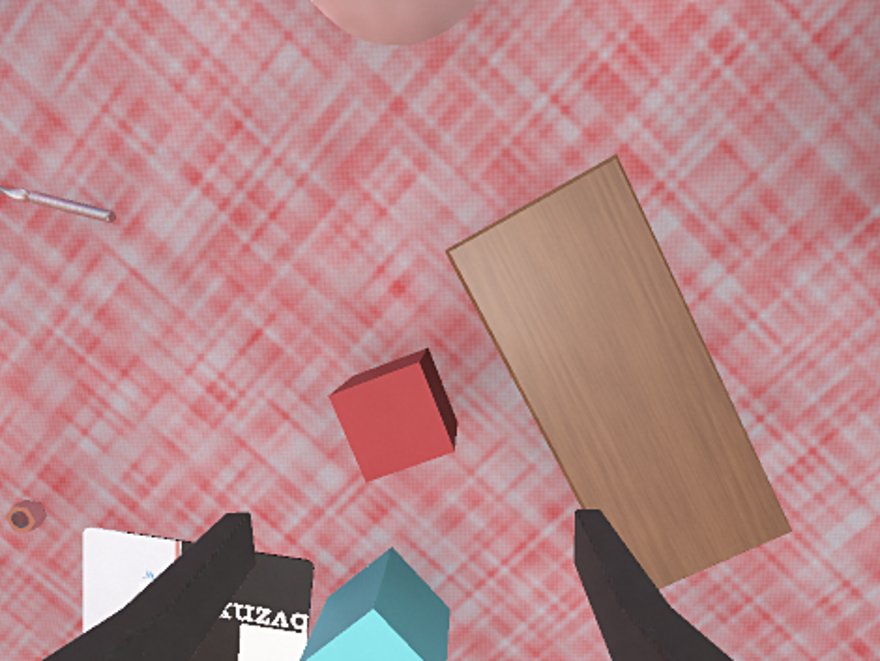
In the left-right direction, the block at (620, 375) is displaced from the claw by 1.9 inches to the right.
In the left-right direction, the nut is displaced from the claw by 5.9 inches to the left.
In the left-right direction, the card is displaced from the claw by 2.8 inches to the left.
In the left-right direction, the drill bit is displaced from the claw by 4.8 inches to the left.
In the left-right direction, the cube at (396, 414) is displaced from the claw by 0.4 inches to the left.
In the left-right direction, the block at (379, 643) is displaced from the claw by 0.6 inches to the left.
